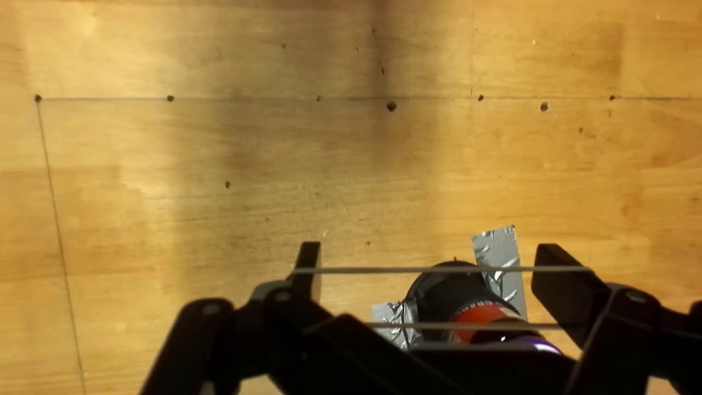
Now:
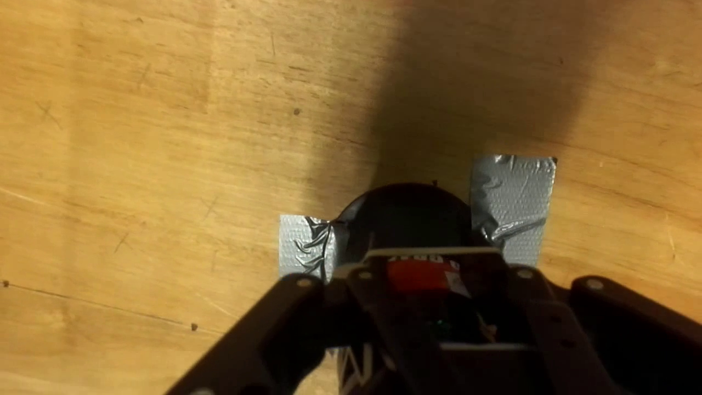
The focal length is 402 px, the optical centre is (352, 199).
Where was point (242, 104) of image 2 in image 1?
[336, 248]
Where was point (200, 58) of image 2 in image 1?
[306, 230]
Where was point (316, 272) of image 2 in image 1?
[401, 335]
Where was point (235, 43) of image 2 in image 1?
[326, 216]
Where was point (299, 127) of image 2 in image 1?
[371, 251]
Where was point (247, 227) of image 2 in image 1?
hidden
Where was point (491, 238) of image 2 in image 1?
[495, 279]
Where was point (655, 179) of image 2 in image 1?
[565, 220]
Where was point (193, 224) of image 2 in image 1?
hidden
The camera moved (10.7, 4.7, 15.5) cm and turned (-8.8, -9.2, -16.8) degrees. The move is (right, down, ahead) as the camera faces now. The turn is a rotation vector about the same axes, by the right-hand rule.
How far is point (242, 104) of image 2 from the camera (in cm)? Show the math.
Same point in image 1: (336, 248)
Lens distortion: small
Without the rotation = (336, 248) rotated by (8.8, 9.2, 16.8) degrees = (395, 190)
Disparity in x = 395 - 242 = 153 px
Pixels from centre = 395 - 352 = 43 px
Depth = (focal length * move right - pixels from centre * move ahead) / disparity = (402 * 10.7 - 43 * 15.5) / 153 = (4301.4 - 666.5) / 153 = 3634.9 / 153 = 23.8 cm
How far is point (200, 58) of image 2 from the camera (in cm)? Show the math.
Same point in image 1: (306, 230)
Lens distortion: small
Without the rotation = (306, 230) rotated by (8.8, 9.2, 16.8) degrees = (372, 164)
Disparity in x = 372 - 200 = 172 px
Pixels from centre = 372 - 352 = 20 px
Depth = (focal length * move right - pixels from centre * move ahead) / disparity = (402 * 10.7 - 20 * 15.5) / 172 = (4301.4 - 310) / 172 = 3991.4 / 172 = 23.2 cm
